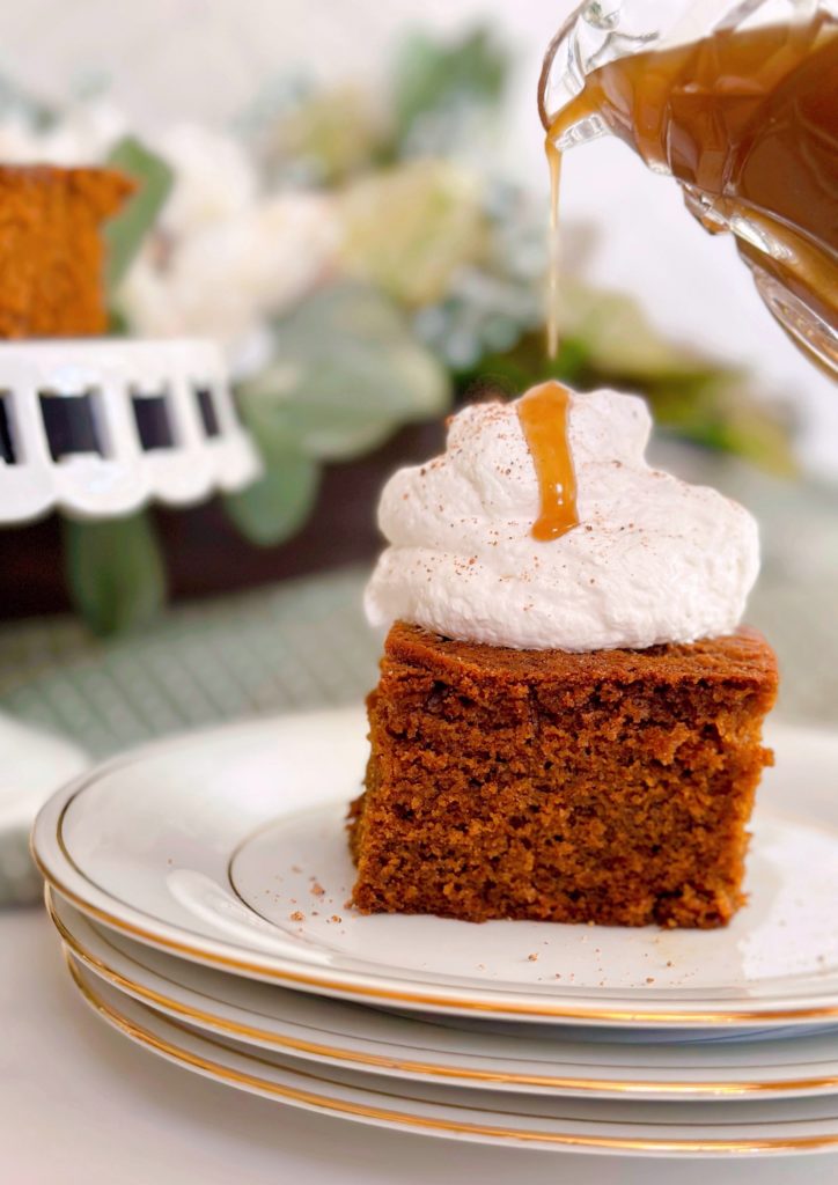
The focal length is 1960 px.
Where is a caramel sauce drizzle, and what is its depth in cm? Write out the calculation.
Location: (550, 457)
Opposite edges: (543, 383), (557, 538)
Apparent size = sqrt((557 - 543)^2 + (538 - 383)^2) = 156 px
Physical size ≈ 2.8 cm
Distance from the camera = focal length * physical size / apparent size = 1960 * 2.8 / 156 = 35.2 cm
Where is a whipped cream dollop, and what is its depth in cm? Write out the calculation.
Location: (575, 575)
Opposite edges: (380, 525), (756, 553)
Apparent size = sqrt((756 - 380)^2 + (553 - 525)^2) = 377 px
Physical size ≈ 6.6 cm
Distance from the camera = focal length * physical size / apparent size = 1960 * 6.6 / 377 = 34.3 cm
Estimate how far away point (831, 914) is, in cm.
33.3
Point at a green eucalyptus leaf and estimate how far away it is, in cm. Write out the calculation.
Location: (343, 378)
Opposite edges: (248, 424), (419, 343)
Apparent size = sqrt((419 - 248)^2 + (424 - 343)^2) = 189 px
Physical size ≈ 5.1 cm
Distance from the camera = focal length * physical size / apparent size = 1960 * 5.1 / 189 = 52.9 cm
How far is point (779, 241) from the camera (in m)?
0.324
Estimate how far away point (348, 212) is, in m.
0.552
